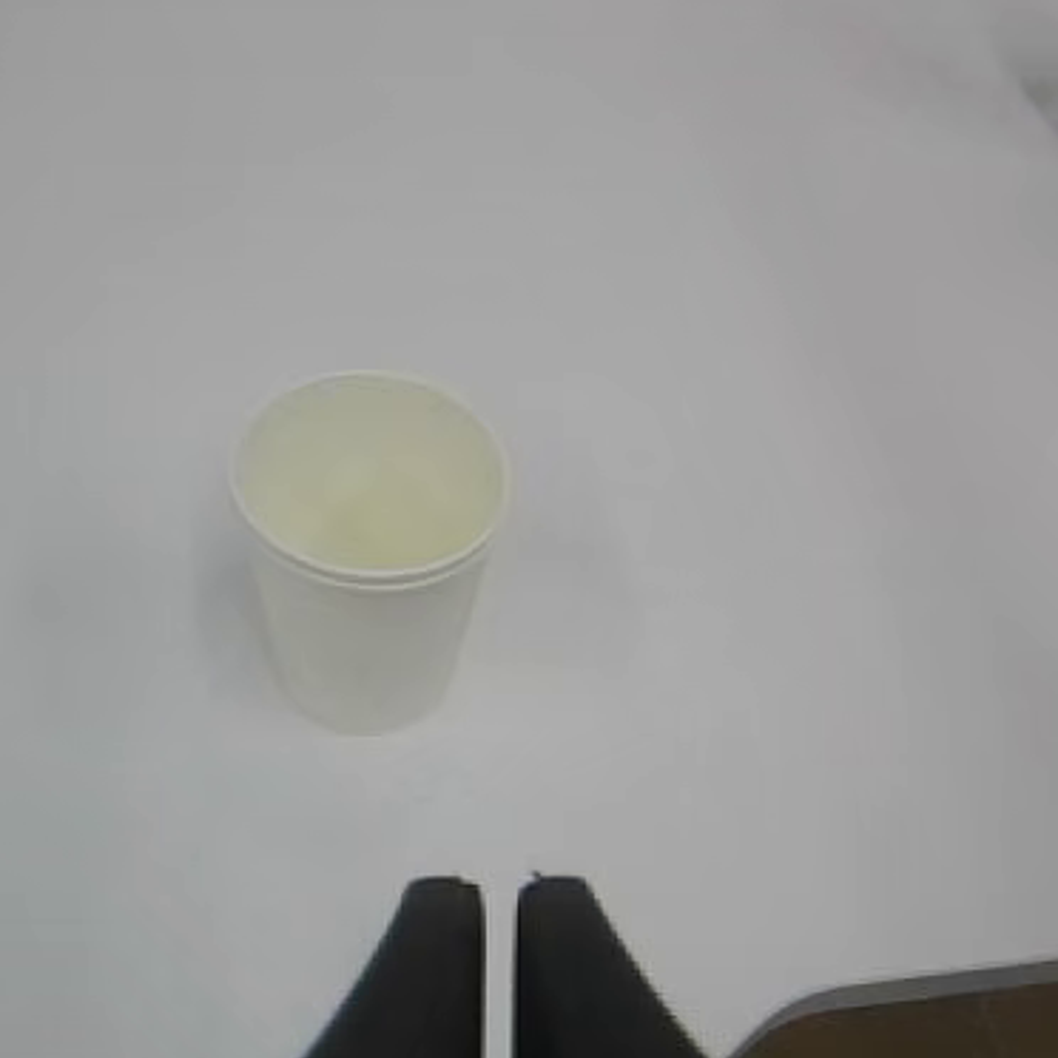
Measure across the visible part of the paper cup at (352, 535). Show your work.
Actual size ~ 10.0 cm
Edge pixels: (301, 706), (400, 380)
Size in pixels = sqrt((400 - 301)**2 + (706 - 380)**2) = 341 px
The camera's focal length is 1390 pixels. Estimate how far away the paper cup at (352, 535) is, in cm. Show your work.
Distance from the camera = focal length * actual size / size in pixels = 1390 * 10.0 / 341 = 40.8 cm
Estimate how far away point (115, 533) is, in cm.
45.2
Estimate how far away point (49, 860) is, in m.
0.382
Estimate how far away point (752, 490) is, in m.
0.484
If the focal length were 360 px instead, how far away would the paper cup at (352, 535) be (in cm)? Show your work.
Distance from the camera = focal length * actual size / size in pixels = 360 * 10.0 / 341 = 10.6 cm
